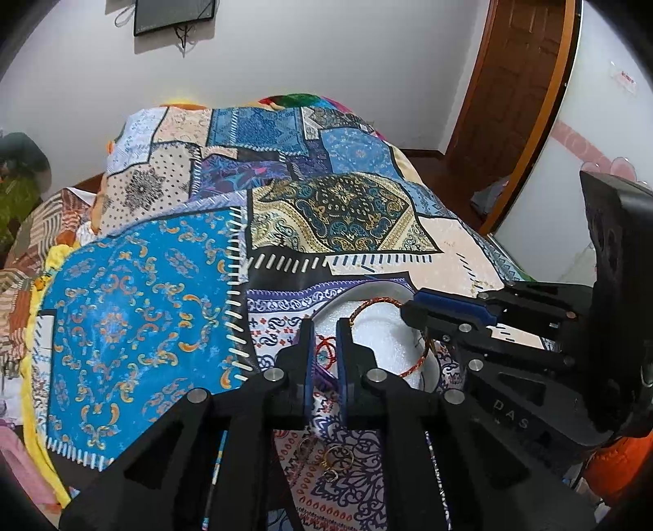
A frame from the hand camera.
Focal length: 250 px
Question: depth from camera for the patchwork bedspread at pixel [135, 302]
A rough figure will do.
Answer: 17 centimetres

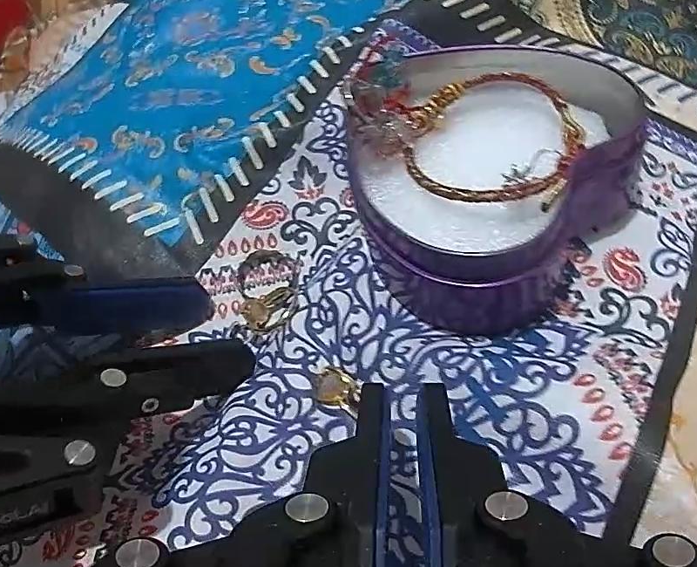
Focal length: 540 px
Question: depth from camera for the purple heart-shaped tin at pixel [480, 295]
A rough figure will do.
Answer: 13 centimetres

